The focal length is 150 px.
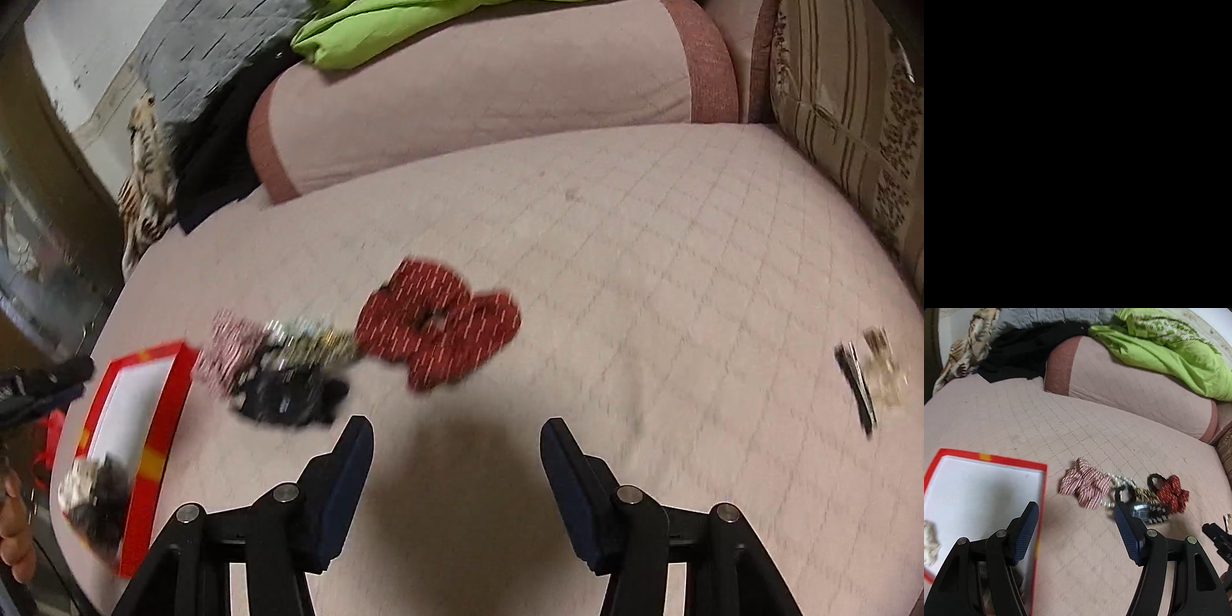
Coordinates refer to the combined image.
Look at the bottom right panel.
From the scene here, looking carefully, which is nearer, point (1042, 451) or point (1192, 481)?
point (1042, 451)

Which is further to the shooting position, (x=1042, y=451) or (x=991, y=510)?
(x=1042, y=451)

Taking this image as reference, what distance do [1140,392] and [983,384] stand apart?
0.562m

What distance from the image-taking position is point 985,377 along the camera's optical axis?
417mm

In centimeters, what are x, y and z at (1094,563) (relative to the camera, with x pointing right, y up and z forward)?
(2.7, -16.1, 18.9)

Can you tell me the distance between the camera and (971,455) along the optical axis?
23.0 cm

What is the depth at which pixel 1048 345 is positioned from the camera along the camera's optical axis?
0.381m

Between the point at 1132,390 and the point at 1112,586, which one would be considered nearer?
the point at 1112,586

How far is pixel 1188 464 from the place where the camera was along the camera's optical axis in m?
0.368

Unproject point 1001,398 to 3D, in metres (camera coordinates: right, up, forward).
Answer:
(-0.236, 0.196, 0.373)

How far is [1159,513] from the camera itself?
226 mm

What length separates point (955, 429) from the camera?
11.18 inches

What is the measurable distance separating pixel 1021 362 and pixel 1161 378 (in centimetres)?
51.0

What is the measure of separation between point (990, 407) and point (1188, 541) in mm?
475

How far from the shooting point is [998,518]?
19.6cm

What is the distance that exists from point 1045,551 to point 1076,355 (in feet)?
1.726

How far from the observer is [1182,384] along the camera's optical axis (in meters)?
0.390
